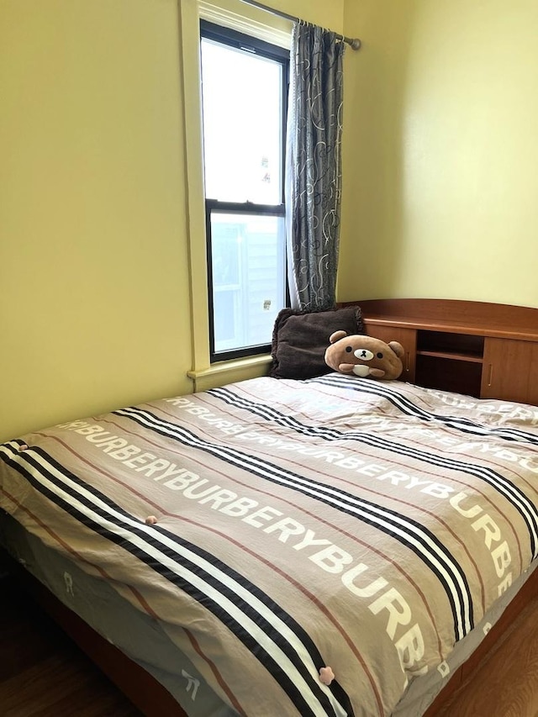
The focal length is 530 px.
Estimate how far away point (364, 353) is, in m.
2.617
